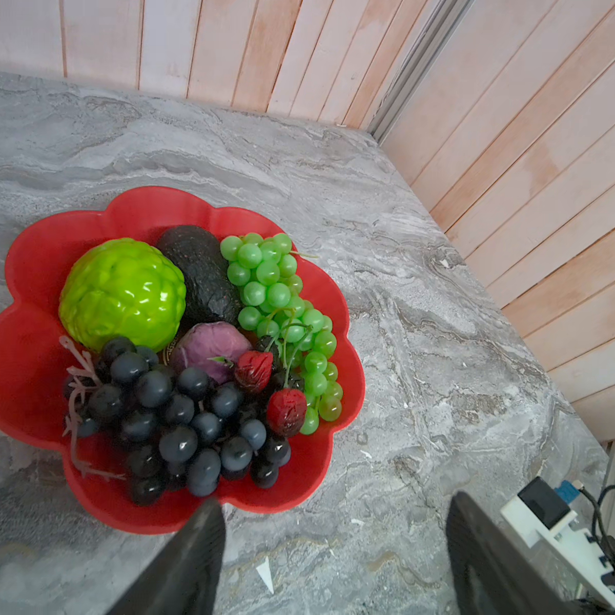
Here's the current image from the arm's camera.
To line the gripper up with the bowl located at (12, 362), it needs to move 7 inches to the left.
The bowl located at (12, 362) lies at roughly 7 inches from the camera.
